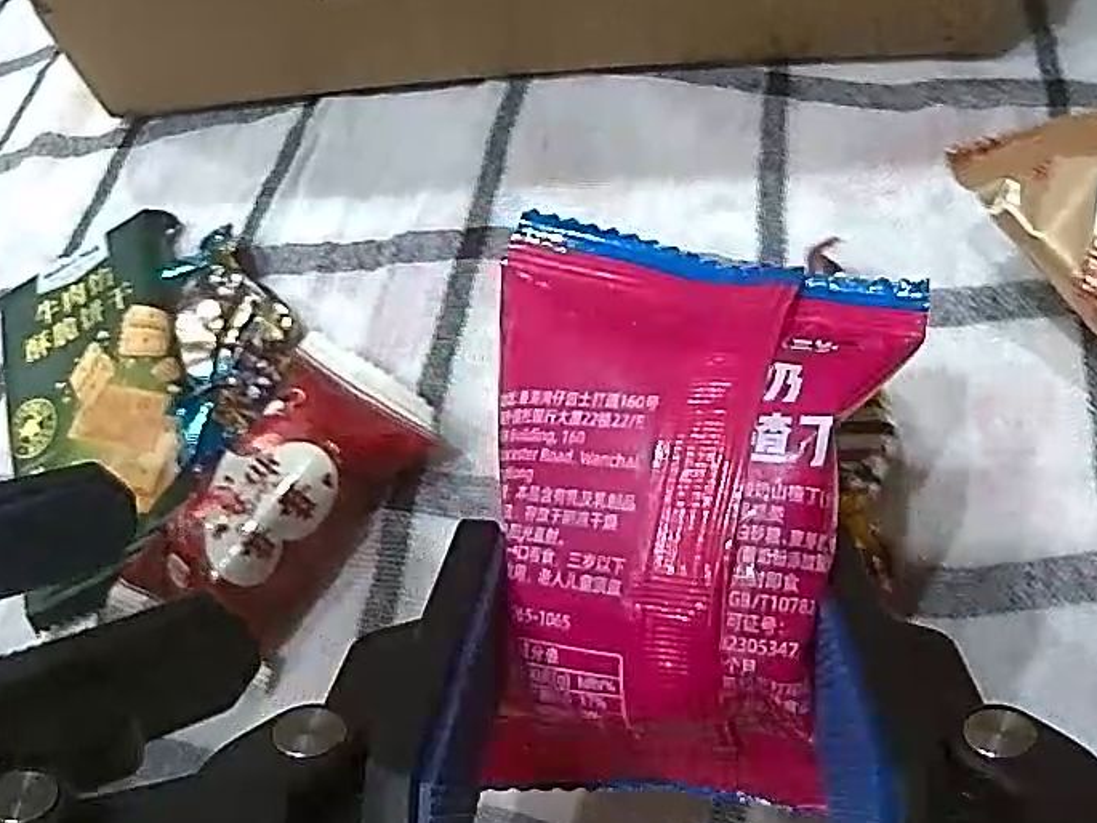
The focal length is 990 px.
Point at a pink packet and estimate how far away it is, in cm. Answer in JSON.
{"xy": [676, 389], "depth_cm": 11.4}
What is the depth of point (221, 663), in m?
0.115
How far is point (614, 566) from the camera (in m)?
0.107
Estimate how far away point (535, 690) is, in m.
0.108
